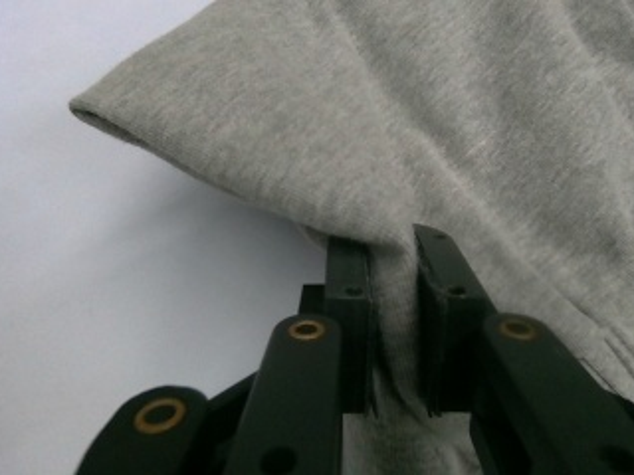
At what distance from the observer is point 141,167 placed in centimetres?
15.3

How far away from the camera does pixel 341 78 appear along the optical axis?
10.1cm

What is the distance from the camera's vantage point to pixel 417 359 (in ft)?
0.272

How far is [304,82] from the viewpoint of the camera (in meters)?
0.097

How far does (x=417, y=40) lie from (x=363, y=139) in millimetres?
41

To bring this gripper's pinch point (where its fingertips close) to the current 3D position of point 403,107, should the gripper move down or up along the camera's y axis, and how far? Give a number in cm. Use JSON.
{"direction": "up", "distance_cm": 4.0}

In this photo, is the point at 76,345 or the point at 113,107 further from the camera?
the point at 76,345

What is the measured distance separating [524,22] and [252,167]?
9.4 cm

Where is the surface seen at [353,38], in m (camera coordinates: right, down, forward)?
(0.010, -0.053, 0.113)

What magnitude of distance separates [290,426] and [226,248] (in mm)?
101

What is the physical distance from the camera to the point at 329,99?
0.097 metres

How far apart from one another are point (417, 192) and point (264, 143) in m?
0.038

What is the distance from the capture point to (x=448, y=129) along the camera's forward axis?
113 mm

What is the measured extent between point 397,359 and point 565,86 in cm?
9.3

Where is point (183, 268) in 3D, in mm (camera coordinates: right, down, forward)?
(-43, 10, 142)

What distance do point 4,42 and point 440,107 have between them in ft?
0.532

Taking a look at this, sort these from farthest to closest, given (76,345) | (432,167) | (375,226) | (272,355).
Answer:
(76,345) > (432,167) > (375,226) > (272,355)

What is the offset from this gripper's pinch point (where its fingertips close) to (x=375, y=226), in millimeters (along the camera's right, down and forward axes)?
(-6, -9, -29)

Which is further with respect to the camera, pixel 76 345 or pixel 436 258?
pixel 76 345

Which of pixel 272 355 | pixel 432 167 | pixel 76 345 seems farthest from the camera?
pixel 76 345

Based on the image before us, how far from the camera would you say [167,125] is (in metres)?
0.087

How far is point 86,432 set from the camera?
12.4 cm

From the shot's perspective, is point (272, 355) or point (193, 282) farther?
point (193, 282)

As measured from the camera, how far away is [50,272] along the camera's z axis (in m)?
0.138

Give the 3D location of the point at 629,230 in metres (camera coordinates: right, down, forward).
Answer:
(0.086, -0.002, 0.112)

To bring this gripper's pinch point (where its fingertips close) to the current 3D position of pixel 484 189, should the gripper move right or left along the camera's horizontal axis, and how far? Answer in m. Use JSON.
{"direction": "right", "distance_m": 0.028}

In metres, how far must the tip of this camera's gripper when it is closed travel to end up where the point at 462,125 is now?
0.044
